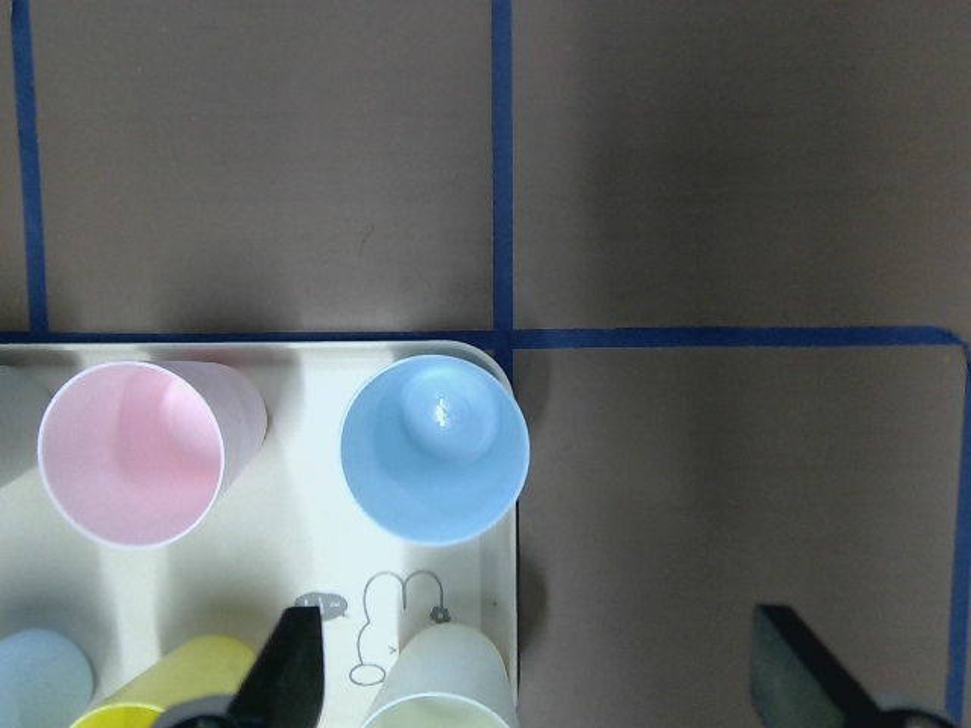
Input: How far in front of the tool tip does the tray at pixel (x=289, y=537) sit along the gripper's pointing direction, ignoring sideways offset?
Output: 205 mm
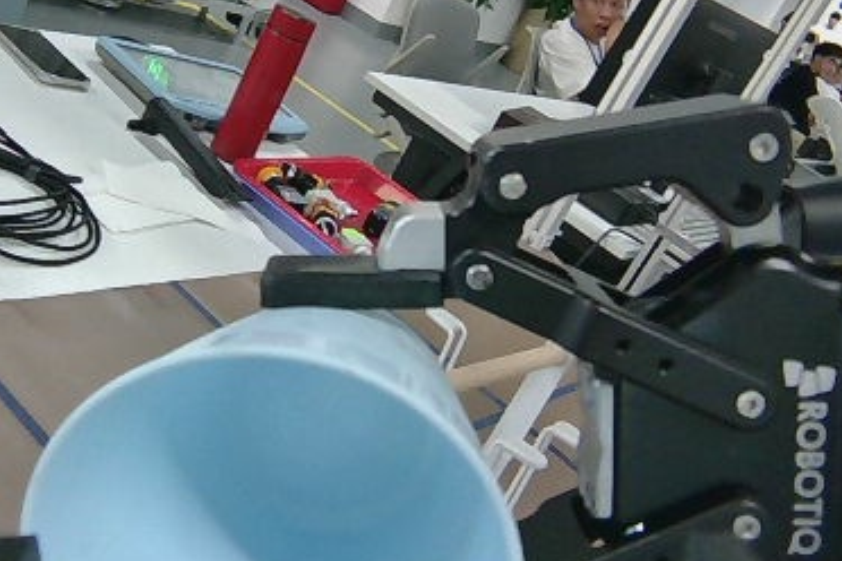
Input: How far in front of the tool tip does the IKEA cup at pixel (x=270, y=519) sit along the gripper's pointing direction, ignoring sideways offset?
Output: 91 mm
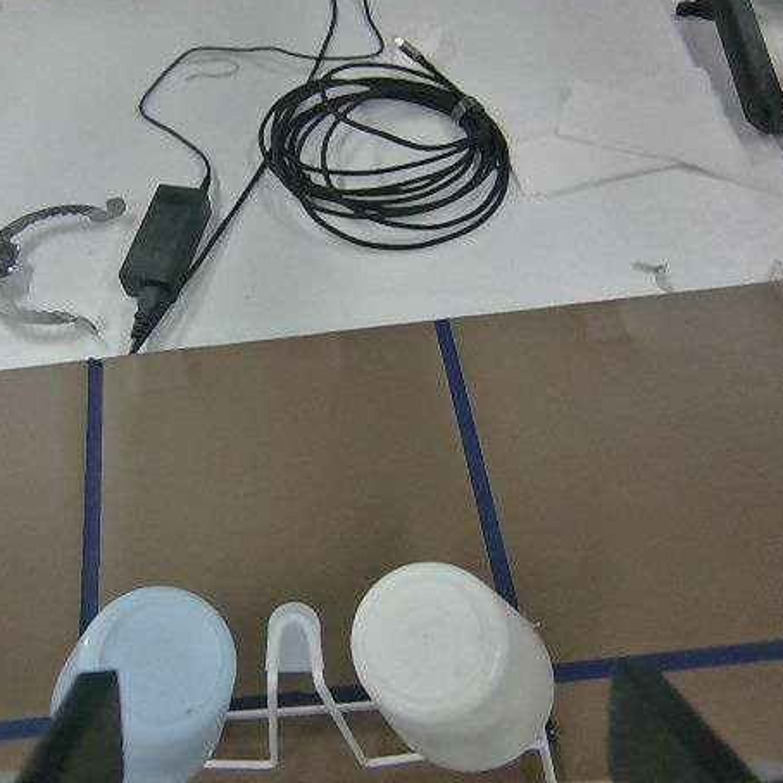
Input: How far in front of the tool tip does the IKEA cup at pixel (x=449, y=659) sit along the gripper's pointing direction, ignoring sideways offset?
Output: 121 mm
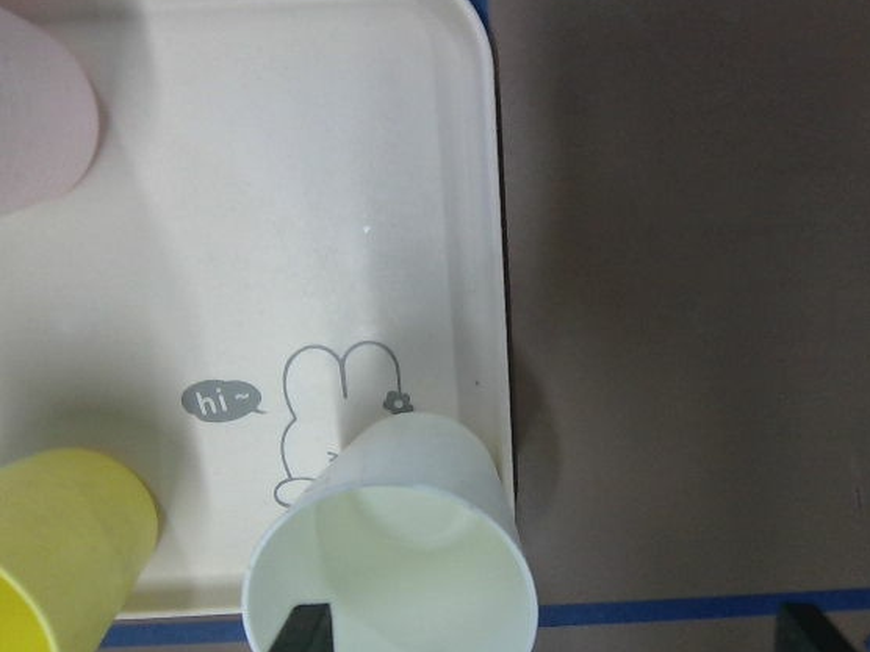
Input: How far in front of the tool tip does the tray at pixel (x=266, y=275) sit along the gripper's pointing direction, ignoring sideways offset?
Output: 99 mm
